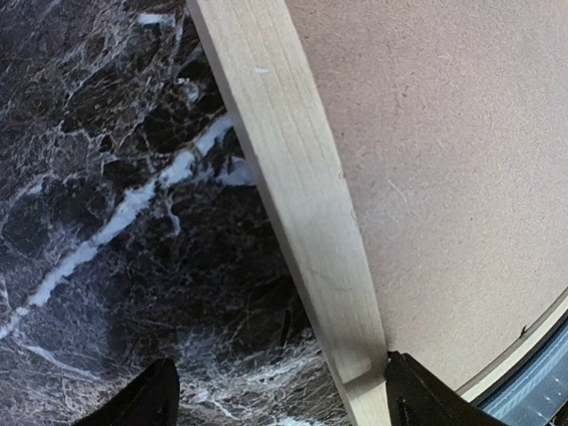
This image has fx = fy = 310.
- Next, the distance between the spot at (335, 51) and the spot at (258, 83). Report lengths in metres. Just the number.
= 0.025
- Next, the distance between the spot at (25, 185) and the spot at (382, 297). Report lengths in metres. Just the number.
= 0.122
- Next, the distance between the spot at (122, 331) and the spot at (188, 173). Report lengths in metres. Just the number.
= 0.061
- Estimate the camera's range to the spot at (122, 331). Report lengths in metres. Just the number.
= 0.094
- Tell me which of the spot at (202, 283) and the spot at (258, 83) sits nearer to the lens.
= spot at (258, 83)
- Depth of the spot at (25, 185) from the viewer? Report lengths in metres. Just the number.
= 0.073
